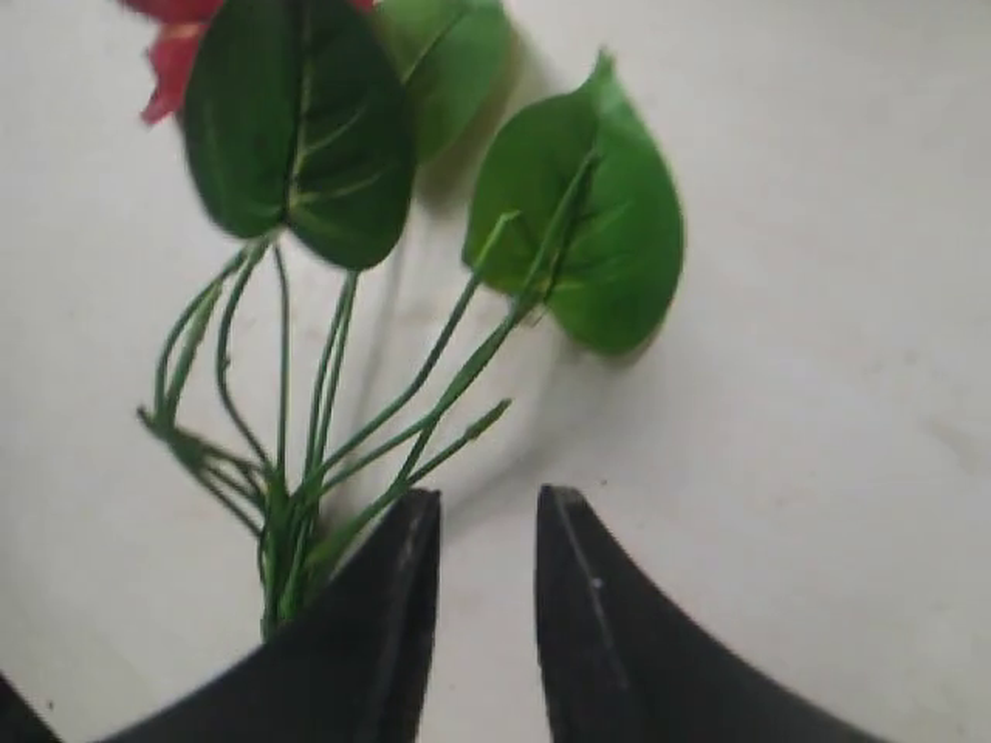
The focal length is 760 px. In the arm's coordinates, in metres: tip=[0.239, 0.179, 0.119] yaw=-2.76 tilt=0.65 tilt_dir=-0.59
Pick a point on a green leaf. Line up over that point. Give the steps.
Green leaf: at (576, 163)
Going straight down, the gripper lands at: (648, 506)
Offset right in the picture ≈ -0.021 m
Offset up in the picture ≈ 0.113 m
Picture right, in the arm's axes = (cos(yaw), sin(yaw)) = (cos(-2.76), sin(-2.76)) = (-0.928, -0.372)
Picture up, in the arm's axes = (-sin(yaw), cos(yaw)) = (0.372, -0.928)
Move = offset right × picture right + offset up × picture up = -0.021 × (-0.928, -0.372) + 0.113 × (0.372, -0.928) = (0.062, -0.097) m
Goal = tip + move = (0.239, 0.179) + (0.062, -0.097) = (0.301, 0.082) m
Length of the move = √(0.062² + (-0.097)²) = 0.115 m
Already lined up (within 0.02 m)? 0.115 ≥ 0.02, so no
